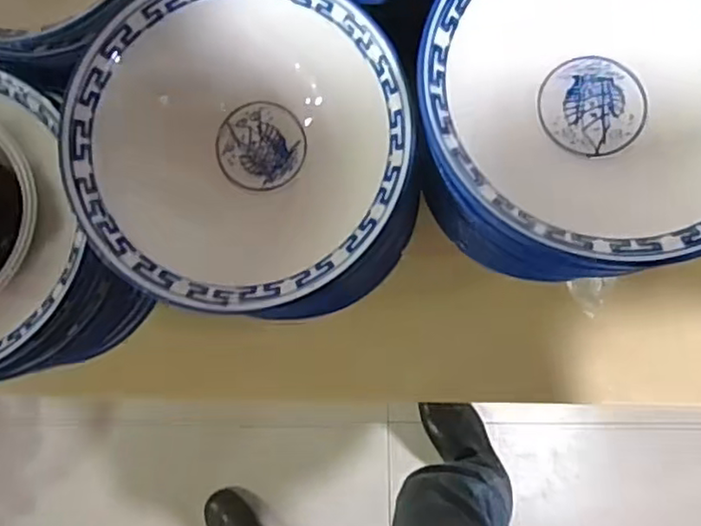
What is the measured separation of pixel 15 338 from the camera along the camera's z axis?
1.316ft

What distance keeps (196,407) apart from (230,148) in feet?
4.103

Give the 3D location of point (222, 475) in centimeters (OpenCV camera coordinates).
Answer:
(-29.2, 47.6, 158.6)

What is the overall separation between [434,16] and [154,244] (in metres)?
0.204

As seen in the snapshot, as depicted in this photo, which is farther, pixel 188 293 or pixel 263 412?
pixel 263 412

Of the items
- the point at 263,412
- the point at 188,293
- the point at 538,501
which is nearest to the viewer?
the point at 188,293

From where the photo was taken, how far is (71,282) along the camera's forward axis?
40.2cm

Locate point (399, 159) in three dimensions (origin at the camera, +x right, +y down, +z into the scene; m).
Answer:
(0.028, -0.059, 0.364)

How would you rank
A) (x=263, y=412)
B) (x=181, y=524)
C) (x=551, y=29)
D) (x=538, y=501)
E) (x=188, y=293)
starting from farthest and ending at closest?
(x=263, y=412)
(x=181, y=524)
(x=538, y=501)
(x=551, y=29)
(x=188, y=293)

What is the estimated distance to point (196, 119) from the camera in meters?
0.416

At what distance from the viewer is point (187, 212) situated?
40.4cm

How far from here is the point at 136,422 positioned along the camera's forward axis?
4.849 ft

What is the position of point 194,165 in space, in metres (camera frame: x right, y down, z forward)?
(-0.099, -0.064, 0.418)

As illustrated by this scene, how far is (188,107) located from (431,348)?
1.481 meters

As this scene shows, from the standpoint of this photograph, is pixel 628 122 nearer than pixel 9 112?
Yes

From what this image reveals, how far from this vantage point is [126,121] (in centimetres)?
39.1

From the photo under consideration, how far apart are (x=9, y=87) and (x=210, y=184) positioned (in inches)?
5.58

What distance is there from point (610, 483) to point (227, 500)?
0.744 metres

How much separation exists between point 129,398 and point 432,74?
1.302 meters

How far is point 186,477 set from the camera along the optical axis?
1536 millimetres

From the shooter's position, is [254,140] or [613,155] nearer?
[613,155]

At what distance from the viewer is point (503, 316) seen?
1.818m

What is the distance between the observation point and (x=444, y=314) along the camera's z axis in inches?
71.85
